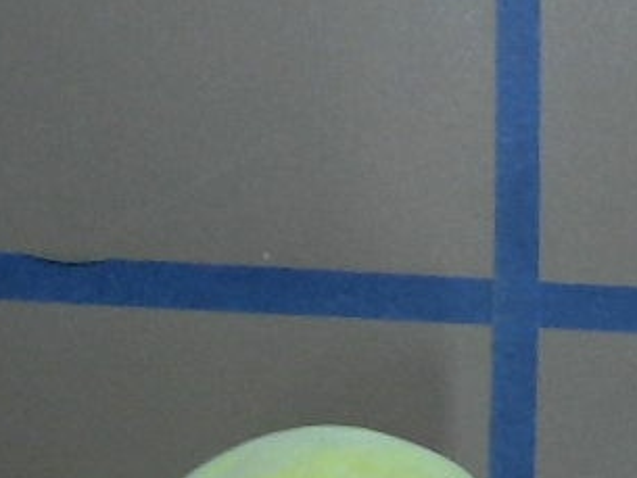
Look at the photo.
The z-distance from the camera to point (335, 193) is 8.0 in.
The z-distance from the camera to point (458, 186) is 8.2 in.
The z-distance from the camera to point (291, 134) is 8.0 in.
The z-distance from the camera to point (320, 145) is 8.1 in.
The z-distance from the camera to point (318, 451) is 6.0 in.
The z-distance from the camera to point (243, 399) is 7.8 in.
